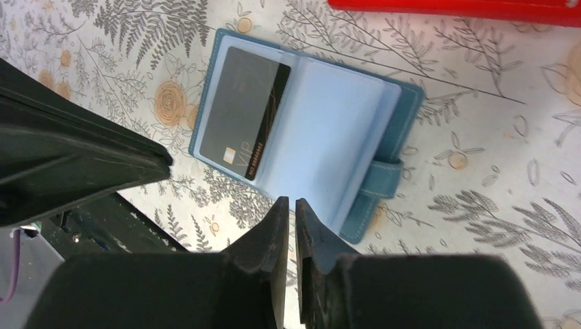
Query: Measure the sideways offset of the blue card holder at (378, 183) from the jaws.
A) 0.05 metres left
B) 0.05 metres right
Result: B
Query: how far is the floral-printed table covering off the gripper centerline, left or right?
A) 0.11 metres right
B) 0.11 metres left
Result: A
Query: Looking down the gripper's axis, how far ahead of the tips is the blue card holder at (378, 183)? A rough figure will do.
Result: 0.02 metres
